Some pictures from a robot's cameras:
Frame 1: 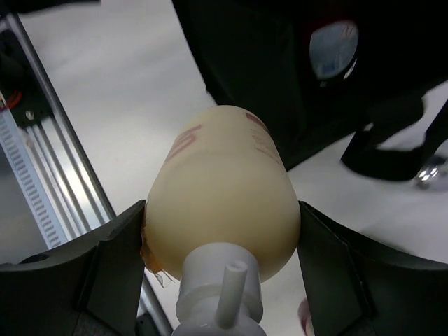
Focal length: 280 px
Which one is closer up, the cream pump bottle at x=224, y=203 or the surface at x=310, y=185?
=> The cream pump bottle at x=224, y=203
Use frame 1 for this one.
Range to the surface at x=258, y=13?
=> ~21.5 cm
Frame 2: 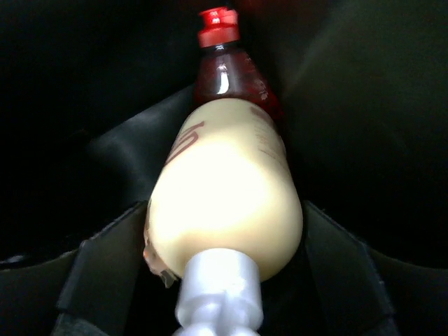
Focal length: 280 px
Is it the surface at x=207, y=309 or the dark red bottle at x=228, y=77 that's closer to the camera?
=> The surface at x=207, y=309
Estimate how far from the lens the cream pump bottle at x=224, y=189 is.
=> ~11.5 cm
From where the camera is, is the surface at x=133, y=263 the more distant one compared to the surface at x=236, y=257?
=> Yep
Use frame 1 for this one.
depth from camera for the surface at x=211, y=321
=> ~7.4 cm
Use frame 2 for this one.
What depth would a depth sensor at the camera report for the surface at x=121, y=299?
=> ~11.3 cm
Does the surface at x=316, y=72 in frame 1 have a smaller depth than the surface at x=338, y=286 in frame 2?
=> Nope
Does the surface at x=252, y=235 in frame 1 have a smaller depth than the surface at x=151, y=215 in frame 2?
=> Yep
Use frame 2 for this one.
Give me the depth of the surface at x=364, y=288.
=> ~8.0 cm
